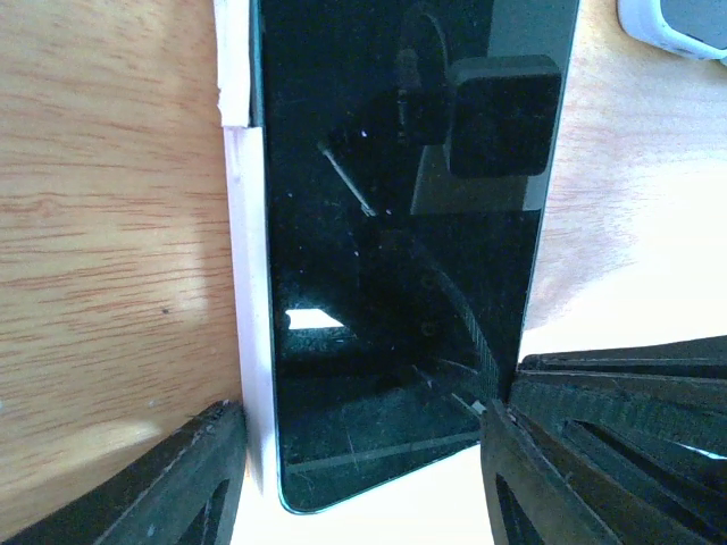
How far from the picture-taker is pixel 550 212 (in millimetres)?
148

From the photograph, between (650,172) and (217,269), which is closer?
(217,269)

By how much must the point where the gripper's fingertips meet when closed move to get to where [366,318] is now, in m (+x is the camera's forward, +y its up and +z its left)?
(0.000, 0.023, -0.001)

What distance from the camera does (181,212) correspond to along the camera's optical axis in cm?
7.8

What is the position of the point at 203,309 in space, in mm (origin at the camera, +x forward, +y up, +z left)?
(86, -8, 30)

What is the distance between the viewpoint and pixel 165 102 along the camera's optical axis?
0.071 metres

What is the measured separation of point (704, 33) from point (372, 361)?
0.164 metres

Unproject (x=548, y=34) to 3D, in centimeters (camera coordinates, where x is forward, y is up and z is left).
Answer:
(9.9, 5.2, -4.2)

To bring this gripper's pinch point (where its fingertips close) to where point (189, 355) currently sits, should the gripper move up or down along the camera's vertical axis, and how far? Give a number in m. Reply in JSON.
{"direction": "up", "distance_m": 0.017}

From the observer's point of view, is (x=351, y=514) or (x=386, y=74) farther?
(x=351, y=514)

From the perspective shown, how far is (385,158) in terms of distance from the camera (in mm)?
85

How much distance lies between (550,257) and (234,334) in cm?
11.5

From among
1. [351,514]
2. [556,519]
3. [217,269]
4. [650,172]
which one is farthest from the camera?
[650,172]

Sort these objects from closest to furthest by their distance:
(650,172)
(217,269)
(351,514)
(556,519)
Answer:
(556,519) → (217,269) → (351,514) → (650,172)

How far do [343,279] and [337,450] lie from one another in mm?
42

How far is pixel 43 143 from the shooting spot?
0.064 m

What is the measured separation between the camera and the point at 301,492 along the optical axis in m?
0.100

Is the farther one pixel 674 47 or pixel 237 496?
pixel 674 47

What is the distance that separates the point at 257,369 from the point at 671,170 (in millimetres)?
206

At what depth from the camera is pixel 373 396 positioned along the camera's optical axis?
0.104 meters

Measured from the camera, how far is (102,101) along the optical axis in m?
0.066

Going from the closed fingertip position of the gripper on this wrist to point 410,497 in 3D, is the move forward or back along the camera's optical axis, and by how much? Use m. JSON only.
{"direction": "forward", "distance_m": 0.054}

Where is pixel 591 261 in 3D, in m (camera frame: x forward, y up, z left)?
(0.177, 0.003, -0.093)

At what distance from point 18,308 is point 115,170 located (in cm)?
2.6

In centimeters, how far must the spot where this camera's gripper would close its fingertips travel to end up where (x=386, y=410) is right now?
1.4

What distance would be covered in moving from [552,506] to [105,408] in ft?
0.252

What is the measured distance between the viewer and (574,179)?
0.498 ft
